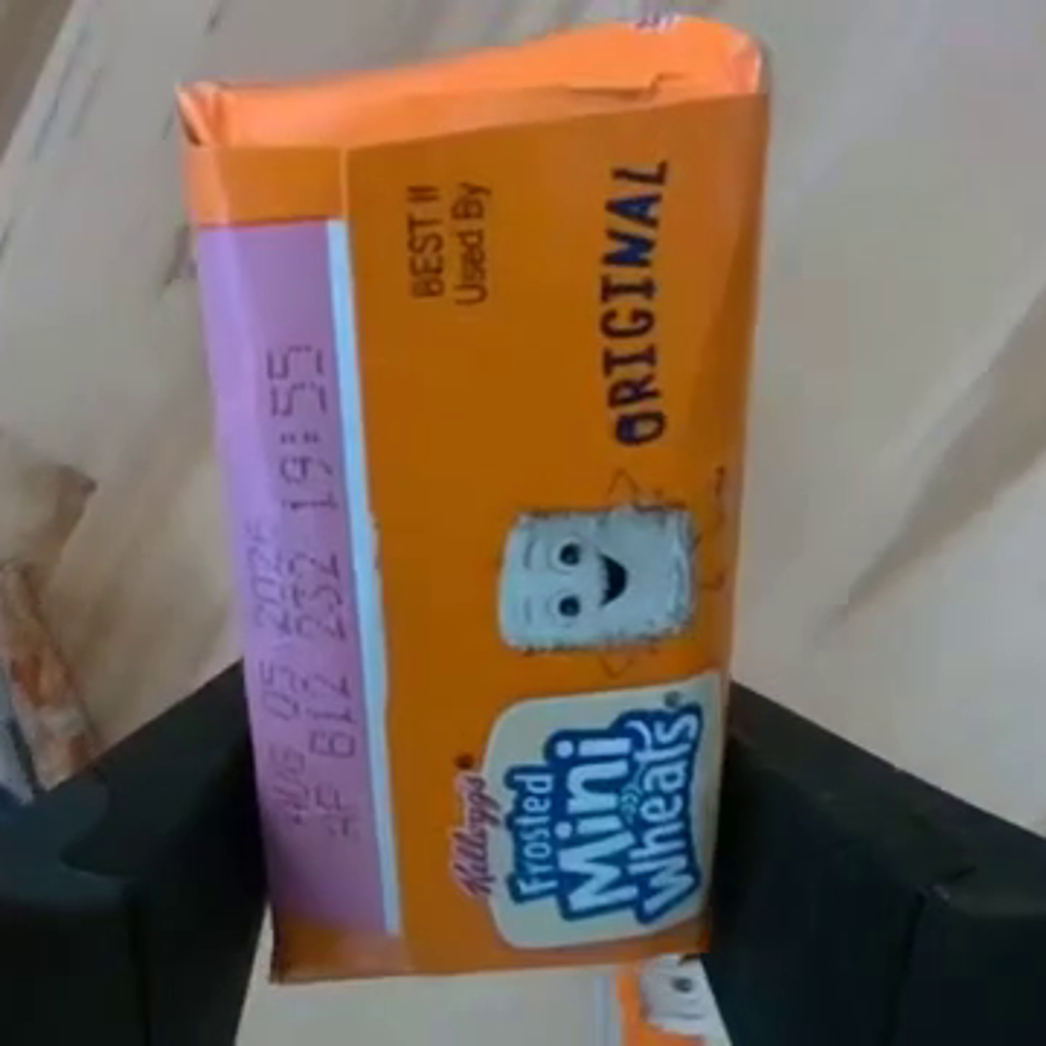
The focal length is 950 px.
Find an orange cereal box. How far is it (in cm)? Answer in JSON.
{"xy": [469, 498], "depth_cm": 6.3}
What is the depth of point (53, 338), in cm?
18.9
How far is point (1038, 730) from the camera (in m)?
0.21
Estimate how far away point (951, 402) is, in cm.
18.7
